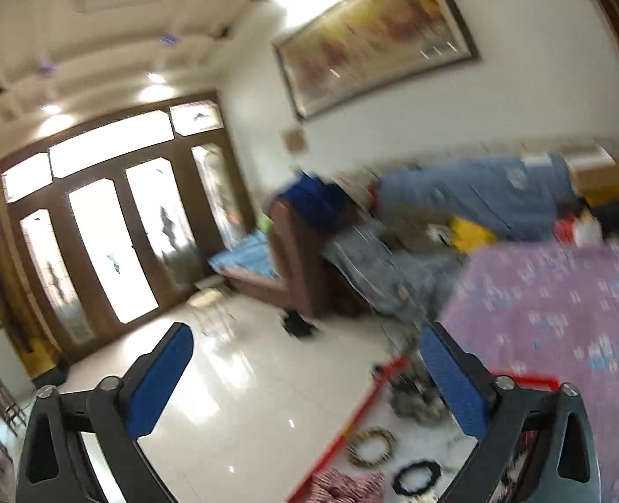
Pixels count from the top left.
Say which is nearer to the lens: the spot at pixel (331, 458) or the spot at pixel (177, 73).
the spot at pixel (331, 458)
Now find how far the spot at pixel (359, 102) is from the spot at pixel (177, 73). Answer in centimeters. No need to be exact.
249 centimeters
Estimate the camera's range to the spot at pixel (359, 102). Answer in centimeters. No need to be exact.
209 centimeters
